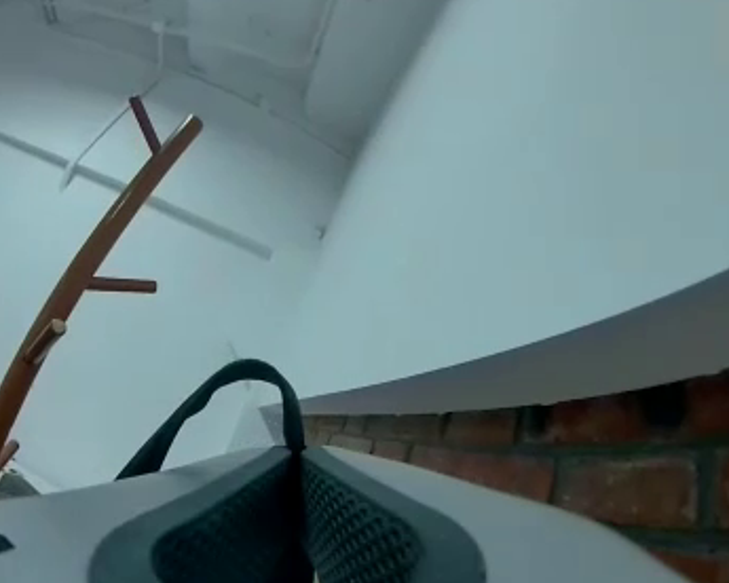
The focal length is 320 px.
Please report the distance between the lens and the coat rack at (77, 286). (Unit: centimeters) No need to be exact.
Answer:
27 centimeters
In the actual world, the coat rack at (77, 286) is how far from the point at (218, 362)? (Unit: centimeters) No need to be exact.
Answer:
105 centimeters
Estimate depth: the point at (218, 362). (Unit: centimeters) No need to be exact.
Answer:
124 centimeters
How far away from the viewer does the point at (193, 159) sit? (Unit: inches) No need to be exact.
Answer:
59 inches
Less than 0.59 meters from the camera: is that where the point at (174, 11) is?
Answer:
no
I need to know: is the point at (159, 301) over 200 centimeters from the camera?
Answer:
no
